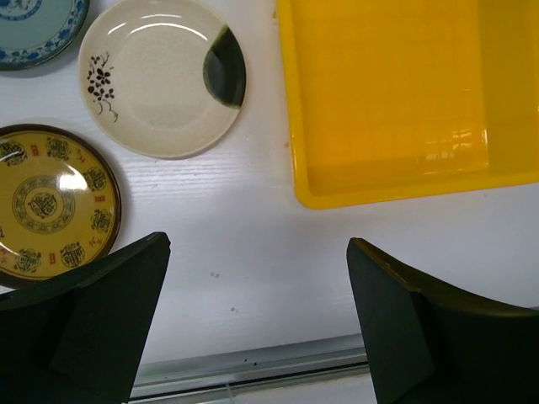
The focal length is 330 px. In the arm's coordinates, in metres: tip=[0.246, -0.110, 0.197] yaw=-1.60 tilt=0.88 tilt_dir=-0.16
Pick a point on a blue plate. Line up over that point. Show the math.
Blue plate: at (38, 29)
Spot straight below the gripper: (236, 219)
Gap right in the image: about -0.181 m
Gap up in the image: about 0.175 m
Image right, in the arm's axes = (cos(yaw), sin(yaw)) = (cos(-1.60), sin(-1.60)) = (-0.029, -1.000)
Image up, in the arm's axes = (-sin(yaw), cos(yaw)) = (1.000, -0.029)
Move = gap right * image right + gap up * image up = -0.181 * (-0.029, -1.000) + 0.175 * (1.000, -0.029) = (0.180, 0.176) m
Target = tip + move = (0.246, -0.110) + (0.180, 0.176) = (0.426, 0.066) m
Distance to move = sqrt(0.180^2 + 0.176^2) = 0.252 m
Lined up before the move (within 0.02 m)? 0.252 >= 0.02, so no
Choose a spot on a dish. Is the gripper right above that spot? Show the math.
Dish: at (162, 65)
Spot straight below the gripper: (236, 219)
Gap right in the image: about -0.072 m
Gap up in the image: about 0.149 m
Image right, in the arm's axes = (cos(yaw), sin(yaw)) = (cos(-1.60), sin(-1.60)) = (-0.029, -1.000)
Image up, in the arm's axes = (-sin(yaw), cos(yaw)) = (1.000, -0.029)
Move = gap right * image right + gap up * image up = -0.072 * (-0.029, -1.000) + 0.149 * (1.000, -0.029) = (0.151, 0.068) m
Target = tip + move = (0.246, -0.110) + (0.151, 0.068) = (0.397, -0.042) m
Distance to move = sqrt(0.151^2 + 0.068^2) = 0.166 m
Lined up (within 0.02 m)? 0.166 >= 0.02, so no
